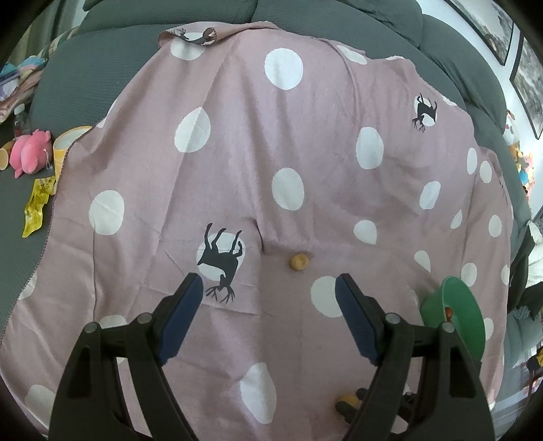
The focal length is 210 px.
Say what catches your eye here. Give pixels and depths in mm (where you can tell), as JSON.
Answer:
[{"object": "grey sofa", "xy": [85, 78]}, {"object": "yellow cup", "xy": [66, 144]}, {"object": "pink plush toy", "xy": [29, 152]}, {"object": "pink polka-dot cloth", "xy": [237, 152], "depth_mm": 286}, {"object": "small tan fruit", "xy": [299, 261], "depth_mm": 302}, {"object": "yellow wrapper", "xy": [35, 207]}]

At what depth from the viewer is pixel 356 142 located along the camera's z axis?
1.010ft

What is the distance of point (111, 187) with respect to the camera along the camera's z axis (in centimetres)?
25.1

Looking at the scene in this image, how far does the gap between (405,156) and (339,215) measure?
0.174 metres

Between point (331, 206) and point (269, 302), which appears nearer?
point (269, 302)

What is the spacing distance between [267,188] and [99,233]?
0.884 ft

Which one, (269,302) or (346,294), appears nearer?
(346,294)

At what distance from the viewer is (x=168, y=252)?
0.263 m

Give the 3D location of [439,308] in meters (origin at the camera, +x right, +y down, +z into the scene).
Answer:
(0.274, 0.140, 0.235)

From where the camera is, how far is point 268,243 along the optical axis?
0.298 meters

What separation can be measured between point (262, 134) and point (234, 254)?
0.596ft

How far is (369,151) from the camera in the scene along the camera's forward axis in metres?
0.314

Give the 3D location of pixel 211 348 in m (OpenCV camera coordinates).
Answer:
(-0.068, 0.144, 0.199)

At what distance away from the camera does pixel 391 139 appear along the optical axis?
0.986ft

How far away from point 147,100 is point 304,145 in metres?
0.273

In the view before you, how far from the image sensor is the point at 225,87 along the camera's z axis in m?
0.259

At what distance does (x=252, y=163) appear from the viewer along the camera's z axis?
28.5 centimetres

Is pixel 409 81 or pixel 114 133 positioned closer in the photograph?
pixel 114 133
